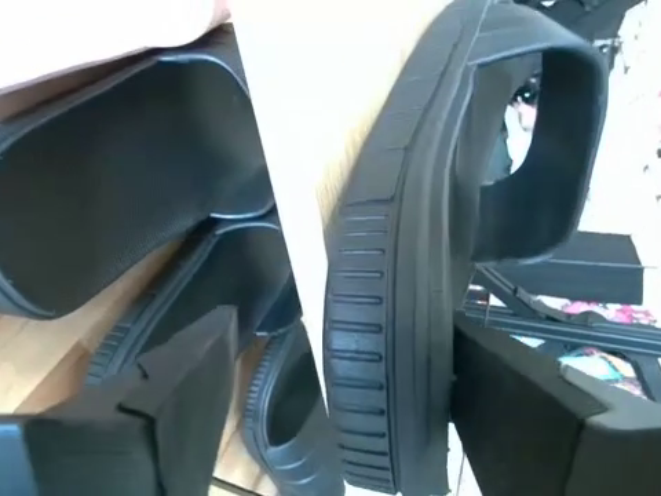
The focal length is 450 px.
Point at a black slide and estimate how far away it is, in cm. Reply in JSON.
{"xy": [90, 179], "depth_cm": 19.3}
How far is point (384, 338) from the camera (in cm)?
9.1
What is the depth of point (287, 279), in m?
0.349
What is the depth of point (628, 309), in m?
2.707
